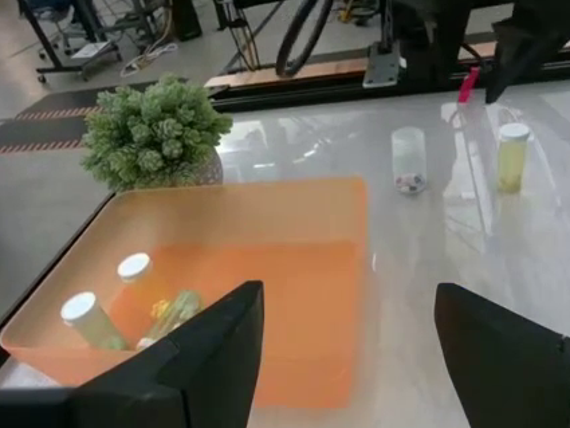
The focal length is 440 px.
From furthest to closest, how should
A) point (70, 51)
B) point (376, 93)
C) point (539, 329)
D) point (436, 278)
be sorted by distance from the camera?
point (70, 51)
point (376, 93)
point (436, 278)
point (539, 329)

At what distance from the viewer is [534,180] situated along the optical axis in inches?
16.43

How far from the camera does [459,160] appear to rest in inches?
18.63

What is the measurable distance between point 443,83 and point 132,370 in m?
0.630

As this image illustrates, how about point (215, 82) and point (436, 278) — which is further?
point (215, 82)

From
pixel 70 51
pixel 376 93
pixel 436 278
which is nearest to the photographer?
pixel 436 278

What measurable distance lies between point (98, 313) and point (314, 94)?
1.505ft

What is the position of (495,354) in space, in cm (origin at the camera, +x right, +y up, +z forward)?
(3.8, -2.5, 7.5)

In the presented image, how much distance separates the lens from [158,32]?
426.6 centimetres

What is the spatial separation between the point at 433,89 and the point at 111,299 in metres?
0.496

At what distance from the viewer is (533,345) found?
68mm

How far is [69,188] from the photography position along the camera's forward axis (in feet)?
8.323

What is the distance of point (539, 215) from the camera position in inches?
14.90

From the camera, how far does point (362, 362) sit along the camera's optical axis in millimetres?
302

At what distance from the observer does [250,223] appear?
423mm

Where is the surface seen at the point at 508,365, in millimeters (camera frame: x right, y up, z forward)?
(38, -26, 71)

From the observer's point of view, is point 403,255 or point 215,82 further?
point 215,82

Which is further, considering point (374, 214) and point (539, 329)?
point (374, 214)

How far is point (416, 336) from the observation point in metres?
0.309

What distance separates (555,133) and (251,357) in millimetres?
507

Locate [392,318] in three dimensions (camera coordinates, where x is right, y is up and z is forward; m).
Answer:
(0.082, -0.080, 0.326)

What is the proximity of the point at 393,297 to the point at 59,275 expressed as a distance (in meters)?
0.276

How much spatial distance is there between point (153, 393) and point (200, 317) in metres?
0.028
